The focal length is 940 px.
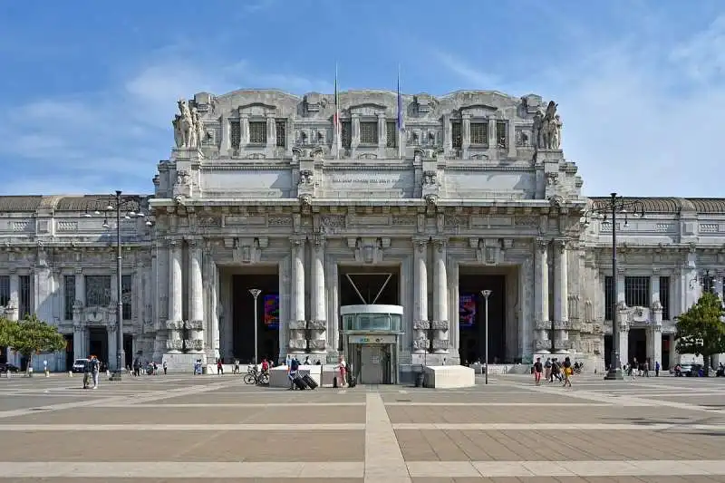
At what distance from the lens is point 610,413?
2853 centimetres

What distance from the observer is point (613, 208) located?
201 ft

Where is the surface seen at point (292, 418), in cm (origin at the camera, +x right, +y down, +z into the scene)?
(-202, 508, 2689)

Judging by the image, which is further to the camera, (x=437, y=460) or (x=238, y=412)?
(x=238, y=412)

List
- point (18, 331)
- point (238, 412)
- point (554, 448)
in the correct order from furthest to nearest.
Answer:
point (18, 331), point (238, 412), point (554, 448)

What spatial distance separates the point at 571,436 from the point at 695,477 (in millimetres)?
6243

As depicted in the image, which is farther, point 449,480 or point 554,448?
point 554,448

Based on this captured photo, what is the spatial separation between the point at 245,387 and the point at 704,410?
25.8m

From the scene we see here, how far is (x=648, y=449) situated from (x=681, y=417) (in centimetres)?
931

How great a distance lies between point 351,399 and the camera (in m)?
36.4

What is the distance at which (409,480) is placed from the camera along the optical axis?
14.9 m

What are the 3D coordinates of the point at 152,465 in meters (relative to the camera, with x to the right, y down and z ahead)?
(-3.72, 3.97, 16.58)

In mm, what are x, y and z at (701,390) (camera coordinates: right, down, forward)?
(16365, 7167, 45125)

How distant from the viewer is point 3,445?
19578mm

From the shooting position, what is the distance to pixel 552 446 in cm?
1925

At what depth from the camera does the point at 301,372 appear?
46250mm

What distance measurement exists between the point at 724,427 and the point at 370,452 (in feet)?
34.8

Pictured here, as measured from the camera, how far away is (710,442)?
65.5 ft

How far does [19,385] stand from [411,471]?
41766 millimetres

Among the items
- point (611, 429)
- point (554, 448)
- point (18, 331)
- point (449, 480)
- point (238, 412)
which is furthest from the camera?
point (18, 331)

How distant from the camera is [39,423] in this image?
24.9m

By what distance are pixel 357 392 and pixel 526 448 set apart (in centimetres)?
2279

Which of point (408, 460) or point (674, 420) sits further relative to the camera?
point (674, 420)
